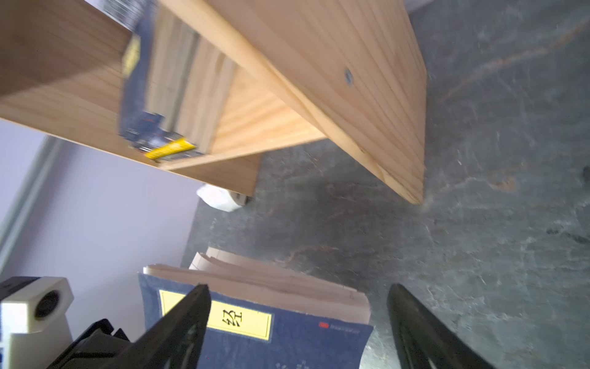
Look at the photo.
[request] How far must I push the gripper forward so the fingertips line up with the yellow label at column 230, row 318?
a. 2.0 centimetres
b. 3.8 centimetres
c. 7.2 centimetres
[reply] b
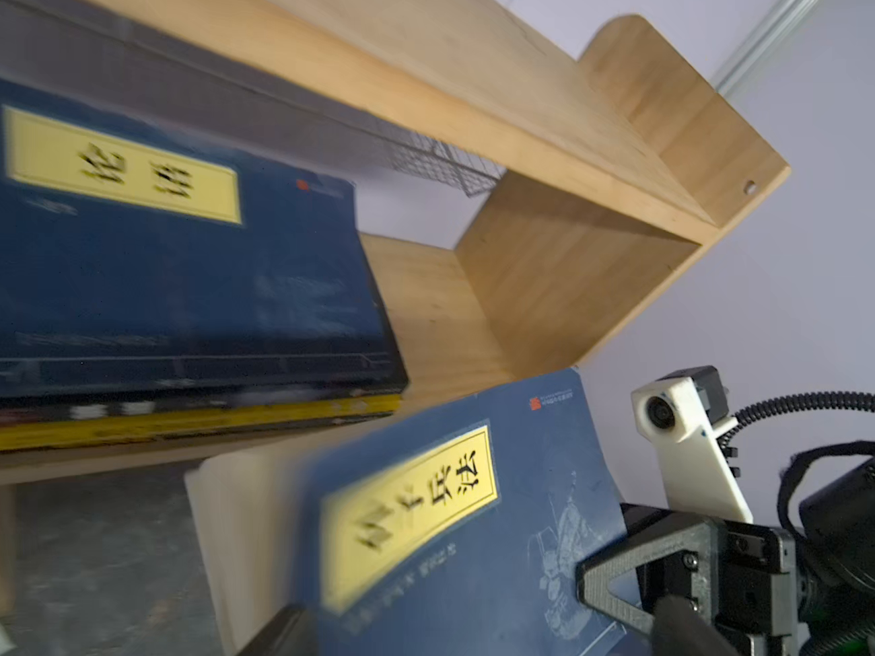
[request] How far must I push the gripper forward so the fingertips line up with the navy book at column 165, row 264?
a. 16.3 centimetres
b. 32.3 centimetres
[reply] a
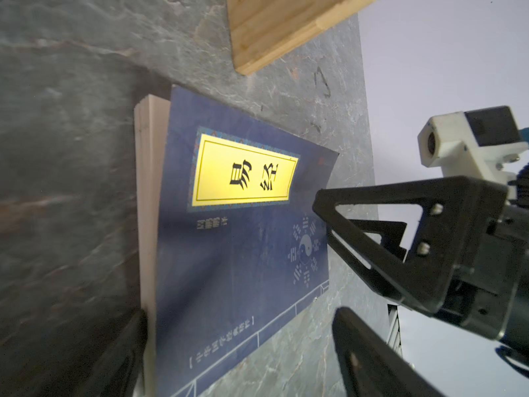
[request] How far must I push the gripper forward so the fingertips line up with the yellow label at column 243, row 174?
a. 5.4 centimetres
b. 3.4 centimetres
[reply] a
